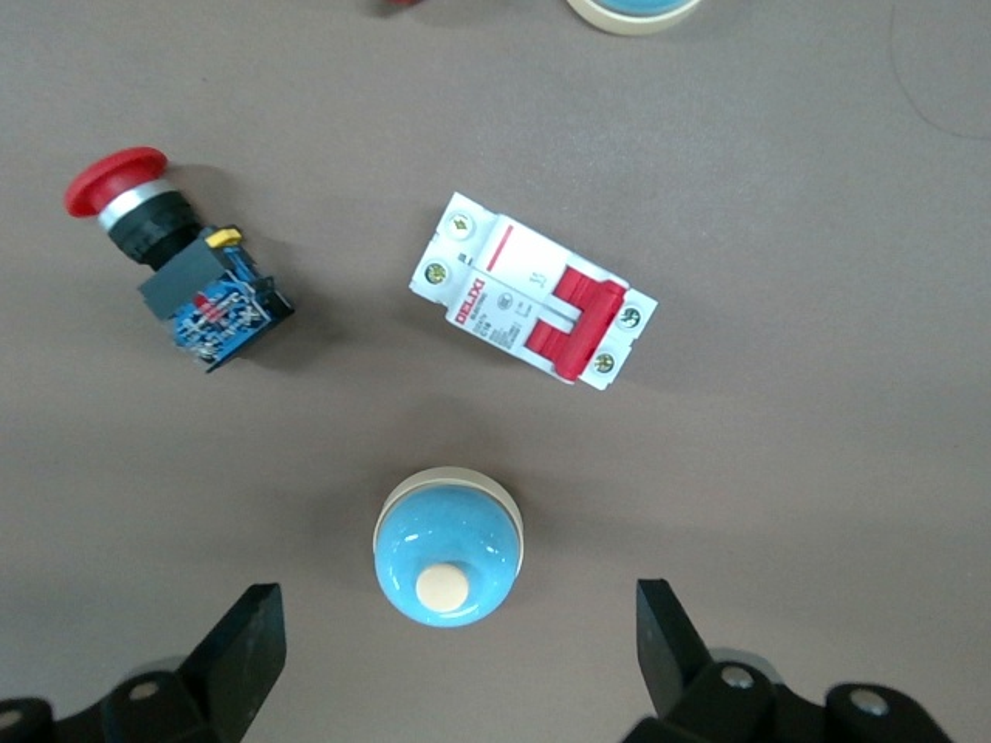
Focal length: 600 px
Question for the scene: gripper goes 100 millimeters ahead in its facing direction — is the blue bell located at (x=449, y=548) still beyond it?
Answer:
No.
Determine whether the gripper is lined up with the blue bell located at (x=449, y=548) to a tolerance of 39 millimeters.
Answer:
Yes.
